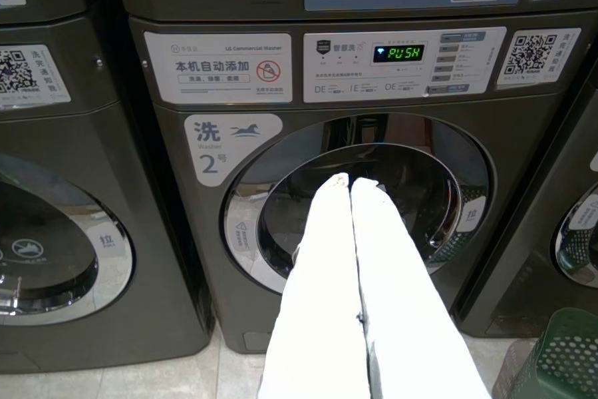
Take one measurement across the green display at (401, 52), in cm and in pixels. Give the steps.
Actual size ≈ 6.9 cm
Edges: (373, 54), (423, 52)
Size in pixels = √((423 - 373)² + (54 - 52)²) = 50 px
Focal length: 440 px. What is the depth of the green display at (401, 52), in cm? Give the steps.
Distance = focal length · actual size / size in pixels = 440 · 6.9 / 50 = 60.7 cm
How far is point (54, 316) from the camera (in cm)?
99.8
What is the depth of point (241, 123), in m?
0.668
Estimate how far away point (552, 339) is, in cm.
115.1
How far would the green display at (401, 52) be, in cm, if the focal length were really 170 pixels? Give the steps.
Distance = focal length · actual size / size in pixels = 170 · 6.9 / 50 = 23.5 cm
